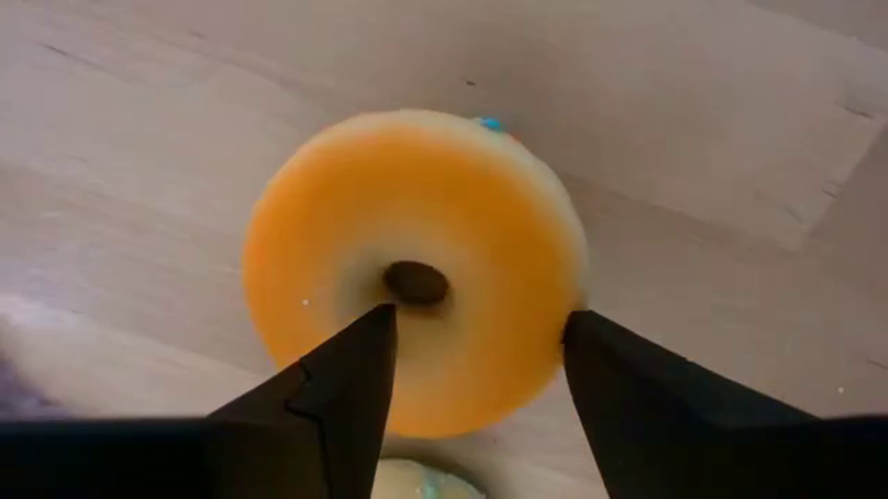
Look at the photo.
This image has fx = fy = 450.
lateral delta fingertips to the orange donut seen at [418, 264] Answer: Left by 1.6 cm
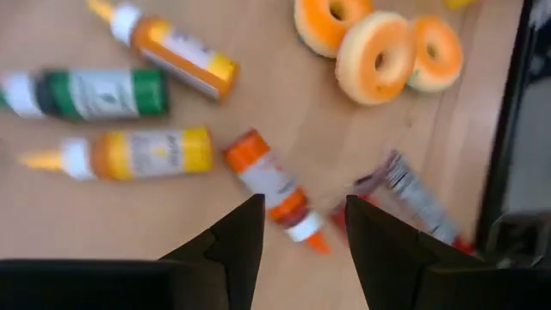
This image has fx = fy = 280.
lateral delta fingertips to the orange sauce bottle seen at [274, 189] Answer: Left by 1.4 cm
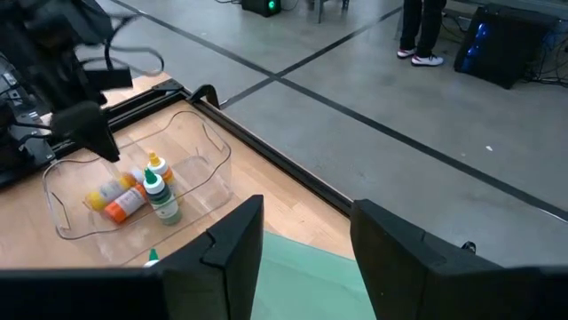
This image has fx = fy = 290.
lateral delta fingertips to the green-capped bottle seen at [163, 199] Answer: Left by 19.4 cm
